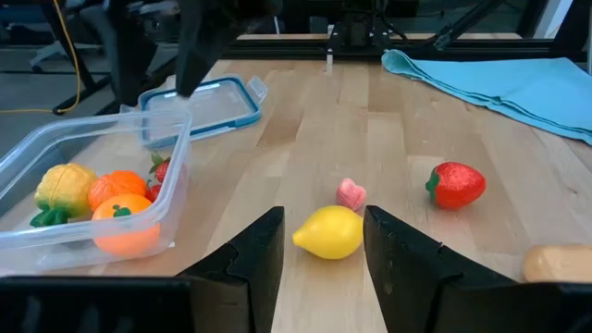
[request] After a horizontal flip of the picture, would the orange fruit at (120, 183) sit further to the right or left than the yellow lemon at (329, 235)?
[reply] right
[request] If you average the pixel positions of the orange fruit at (120, 183) and the yellow lemon, is the result to the right or left of the orange fruit at (120, 183)?
[reply] right
[request] Looking from the bottom of the picture upward, is the orange fruit at (120, 183) seen later than the yellow lemon?
[reply] yes
[request] Picture a shutter sliding down over the image from the top. Which gets covered first: the small red strawberry at (159, 167) or the yellow lemon?
[reply] the small red strawberry
